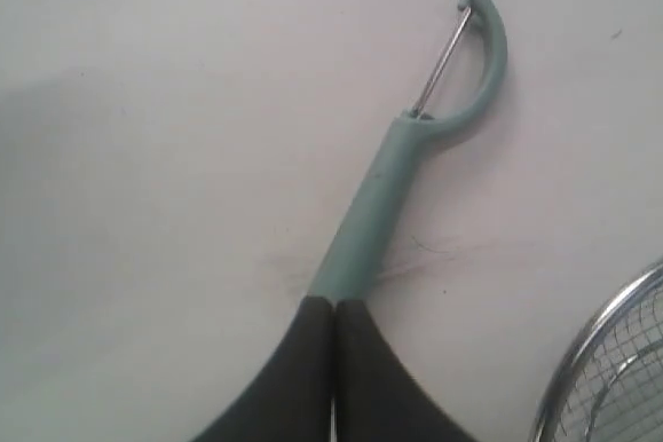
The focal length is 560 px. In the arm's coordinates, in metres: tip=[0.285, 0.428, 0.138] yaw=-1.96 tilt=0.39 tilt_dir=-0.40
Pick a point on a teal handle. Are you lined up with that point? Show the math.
Teal handle: at (348, 270)
Going straight down, the gripper lands at: (330, 286)
Error right in the image ≈ 0.007 m
Error up in the image ≈ 0.006 m
Image right, in the arm's axes = (cos(yaw), sin(yaw)) = (cos(-1.96), sin(-1.96)) = (-0.379, -0.925)
Image up, in the arm's axes = (-sin(yaw), cos(yaw)) = (0.925, -0.379)
Move = error right · image right + error up · image up = 0.007 · (-0.379, -0.925) + 0.006 · (0.925, -0.379) = (0.003, -0.009) m
Target = tip + move = (0.285, 0.428) + (0.003, -0.009) = (0.288, 0.419) m
Distance to move = √(0.003² + (-0.009)²) = 0.009 m
Lined up (within 0.02 m)? 0.009 < 0.02, so yes
